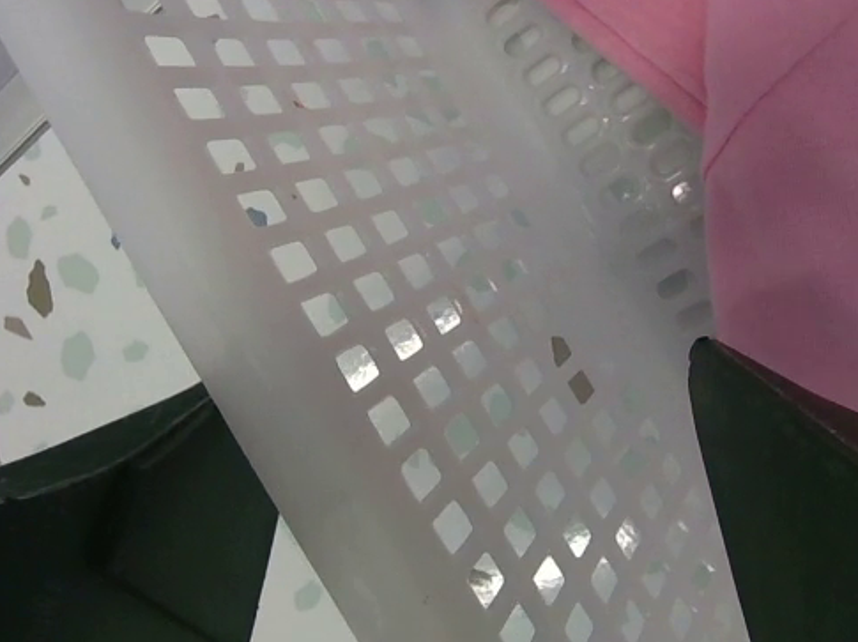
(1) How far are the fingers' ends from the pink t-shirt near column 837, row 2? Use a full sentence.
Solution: Distance from the claw tips to the pink t-shirt is estimated at 9.9 centimeters.
